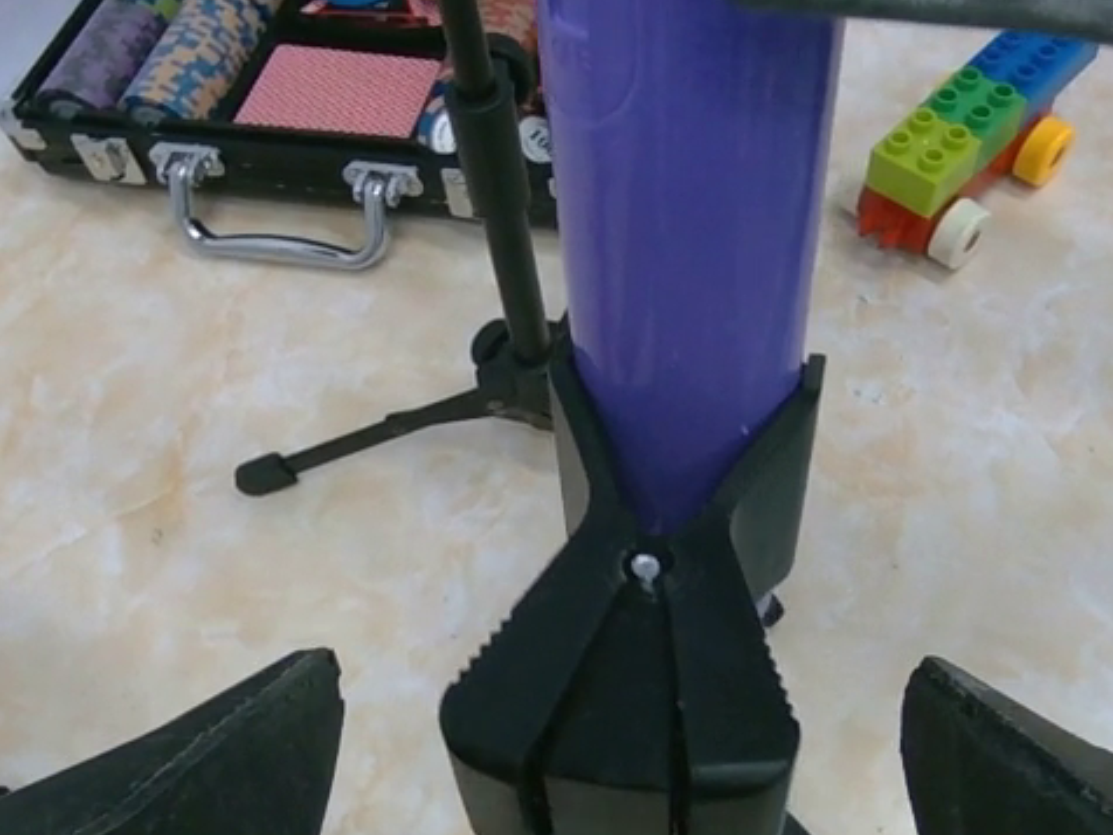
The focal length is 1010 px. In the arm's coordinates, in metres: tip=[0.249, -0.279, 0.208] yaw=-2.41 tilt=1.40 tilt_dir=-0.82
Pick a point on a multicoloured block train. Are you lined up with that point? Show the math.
Multicoloured block train: pixel (983, 132)
Going straight down, the gripper lands at: (610, 683)
Error right in the image ≈ 0.137 m
Error up in the image ≈ 0.291 m
Image right, in the arm's axes = (cos(yaw), sin(yaw)) = (cos(-2.41), sin(-2.41)) = (-0.744, -0.668)
Image up, in the arm's axes = (-sin(yaw), cos(yaw)) = (0.668, -0.744)
Move = error right × image right + error up × image up = 0.137 × (-0.744, -0.668) + 0.291 × (0.668, -0.744) = (0.092, -0.308) m
Target = tip + move = (0.249, -0.279) + (0.092, -0.308) = (0.341, -0.587) m
Distance to move = √(0.092² + (-0.308)²) = 0.321 m
Lined up (within 0.02 m)? 0.321 ≥ 0.02, so no
